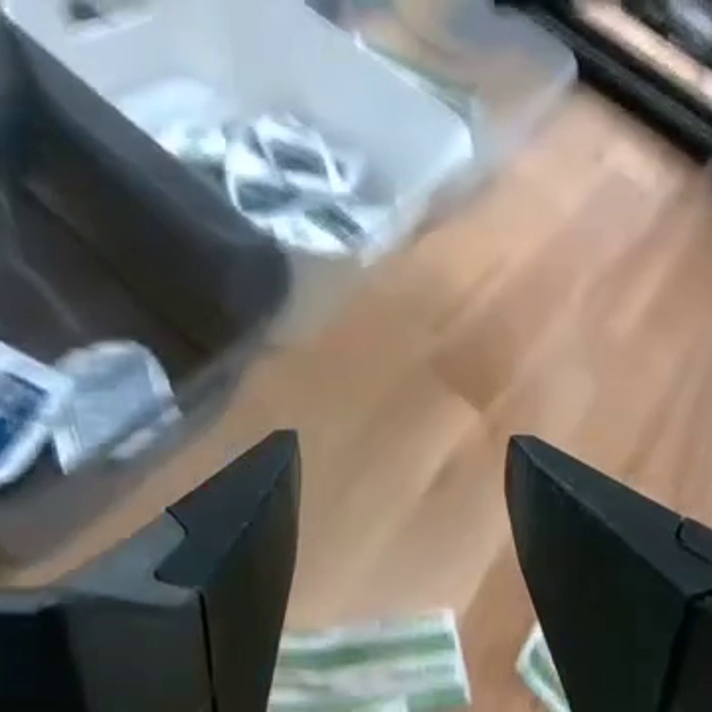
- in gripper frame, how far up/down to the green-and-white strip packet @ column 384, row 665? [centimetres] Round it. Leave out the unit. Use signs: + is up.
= -14
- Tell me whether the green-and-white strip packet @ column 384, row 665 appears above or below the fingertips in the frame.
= below
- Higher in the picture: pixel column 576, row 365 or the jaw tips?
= pixel column 576, row 365
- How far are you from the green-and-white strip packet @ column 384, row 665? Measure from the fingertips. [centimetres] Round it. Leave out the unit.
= 17
